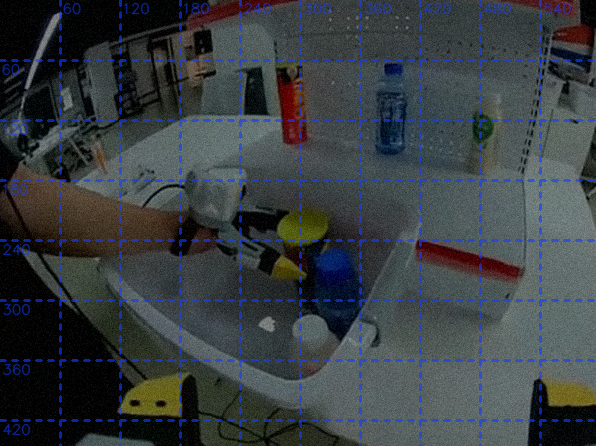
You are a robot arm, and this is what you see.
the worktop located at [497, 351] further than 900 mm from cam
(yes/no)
no
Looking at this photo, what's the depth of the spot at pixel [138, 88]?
The depth at the spot at pixel [138, 88] is 6120 mm.
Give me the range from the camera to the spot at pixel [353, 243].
The depth at the spot at pixel [353, 243] is 466 mm.
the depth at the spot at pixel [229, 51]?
The spot at pixel [229, 51] sits 3138 mm from the camera.
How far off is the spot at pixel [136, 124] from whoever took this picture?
From the lens, the spot at pixel [136, 124] is about 5570 mm away.
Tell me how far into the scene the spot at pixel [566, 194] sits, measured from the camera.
In this image, the depth of the spot at pixel [566, 194] is roughly 695 mm.
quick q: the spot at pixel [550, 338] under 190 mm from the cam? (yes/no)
no
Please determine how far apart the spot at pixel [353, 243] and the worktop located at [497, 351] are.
Between the spot at pixel [353, 243] and the worktop located at [497, 351], the distance is 310 mm.
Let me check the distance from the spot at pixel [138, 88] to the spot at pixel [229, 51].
As the crow flies, the spot at pixel [138, 88] to the spot at pixel [229, 51] is 4465 mm.
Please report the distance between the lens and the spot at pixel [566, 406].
The spot at pixel [566, 406] has a depth from the camera of 50 mm.
